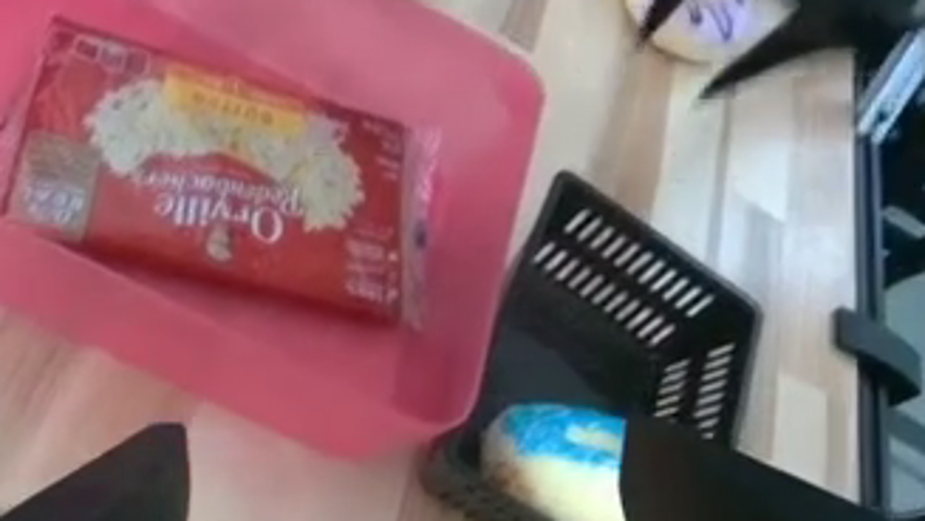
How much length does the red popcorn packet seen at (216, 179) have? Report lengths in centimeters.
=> 16.9 cm
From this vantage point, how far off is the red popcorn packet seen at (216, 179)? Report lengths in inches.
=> 14.6 in
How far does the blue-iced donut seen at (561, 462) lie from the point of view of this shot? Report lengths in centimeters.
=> 32.4 cm
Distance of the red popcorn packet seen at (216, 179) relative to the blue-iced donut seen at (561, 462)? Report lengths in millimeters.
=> 172 mm
